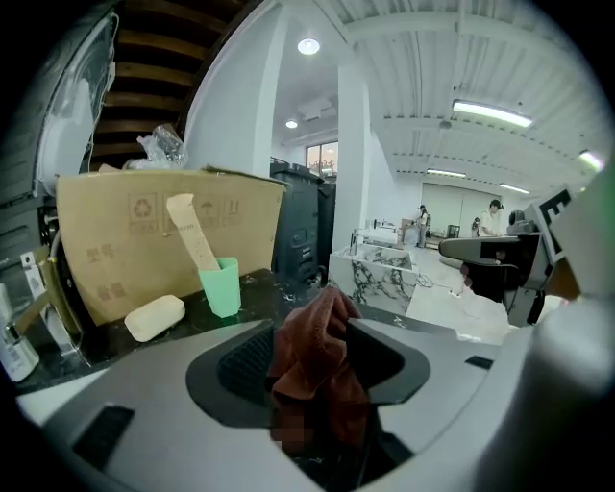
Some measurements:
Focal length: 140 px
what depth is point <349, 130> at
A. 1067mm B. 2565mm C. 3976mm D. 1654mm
A.

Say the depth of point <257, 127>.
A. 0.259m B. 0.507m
B.

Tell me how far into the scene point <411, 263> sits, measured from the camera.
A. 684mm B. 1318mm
A.

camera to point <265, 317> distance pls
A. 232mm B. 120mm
A.

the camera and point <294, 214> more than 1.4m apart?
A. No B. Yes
A.

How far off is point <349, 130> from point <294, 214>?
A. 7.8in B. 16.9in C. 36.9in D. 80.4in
C.

